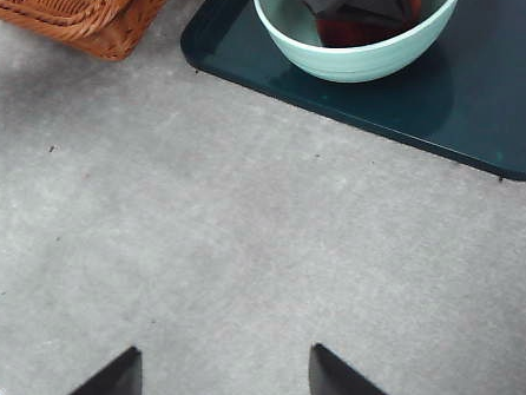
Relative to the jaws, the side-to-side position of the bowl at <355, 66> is 7 cm to the right.
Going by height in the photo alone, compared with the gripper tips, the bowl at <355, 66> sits higher.
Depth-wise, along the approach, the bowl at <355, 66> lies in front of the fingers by 21 cm.
